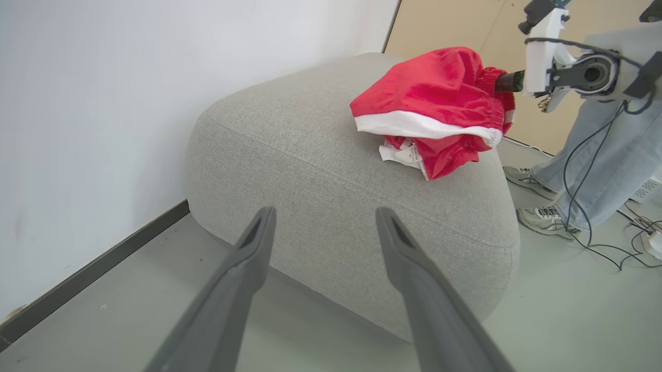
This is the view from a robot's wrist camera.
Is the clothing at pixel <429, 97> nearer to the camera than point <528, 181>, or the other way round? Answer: clothing at pixel <429, 97>
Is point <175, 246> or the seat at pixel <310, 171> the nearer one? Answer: seat at pixel <310, 171>
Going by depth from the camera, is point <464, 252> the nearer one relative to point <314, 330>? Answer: Yes
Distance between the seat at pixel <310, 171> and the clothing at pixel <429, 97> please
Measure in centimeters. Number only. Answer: 16.7
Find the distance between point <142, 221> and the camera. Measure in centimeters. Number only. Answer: 48.1
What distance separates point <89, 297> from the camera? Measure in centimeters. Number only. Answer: 39.6
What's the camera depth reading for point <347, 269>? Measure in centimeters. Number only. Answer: 34.2
